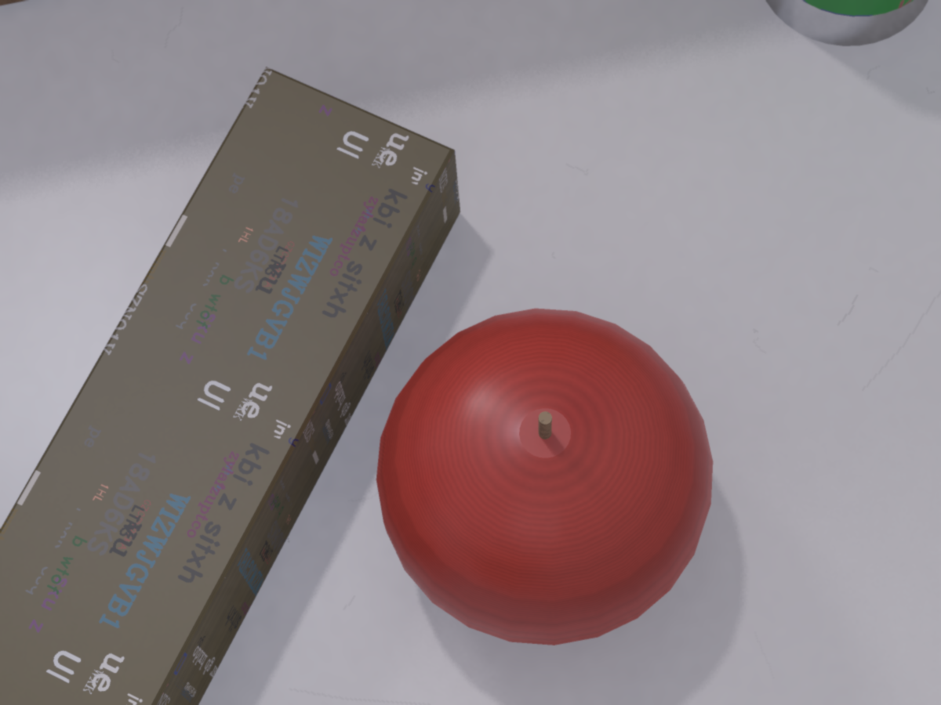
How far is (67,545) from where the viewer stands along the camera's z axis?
417 millimetres

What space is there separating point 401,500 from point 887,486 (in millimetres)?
116

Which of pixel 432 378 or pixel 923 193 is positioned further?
pixel 923 193

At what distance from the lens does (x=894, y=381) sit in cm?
46.1

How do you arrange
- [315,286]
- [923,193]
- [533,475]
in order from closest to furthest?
[533,475], [315,286], [923,193]

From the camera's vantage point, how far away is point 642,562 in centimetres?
39.9

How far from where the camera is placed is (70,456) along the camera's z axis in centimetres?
42.3

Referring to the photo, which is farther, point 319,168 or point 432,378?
point 319,168

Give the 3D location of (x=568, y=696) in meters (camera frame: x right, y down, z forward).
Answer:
(0.021, 0.074, 0.440)

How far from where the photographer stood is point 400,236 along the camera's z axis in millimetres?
436

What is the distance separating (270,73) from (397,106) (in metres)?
0.04

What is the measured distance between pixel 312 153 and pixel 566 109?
0.235 feet

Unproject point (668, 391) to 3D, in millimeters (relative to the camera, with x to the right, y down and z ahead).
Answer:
(39, 8, 407)

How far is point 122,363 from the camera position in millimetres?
429

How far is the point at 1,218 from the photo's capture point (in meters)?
0.48

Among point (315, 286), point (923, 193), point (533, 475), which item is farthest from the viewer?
point (923, 193)

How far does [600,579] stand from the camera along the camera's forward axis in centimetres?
39.6

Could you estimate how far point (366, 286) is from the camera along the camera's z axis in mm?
432

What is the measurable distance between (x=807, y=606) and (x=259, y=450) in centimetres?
12.3

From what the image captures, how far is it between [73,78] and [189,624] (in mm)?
149

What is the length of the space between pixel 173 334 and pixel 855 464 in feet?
0.50

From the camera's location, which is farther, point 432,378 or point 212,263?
point 212,263

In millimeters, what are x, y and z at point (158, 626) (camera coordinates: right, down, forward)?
(-62, 55, 411)
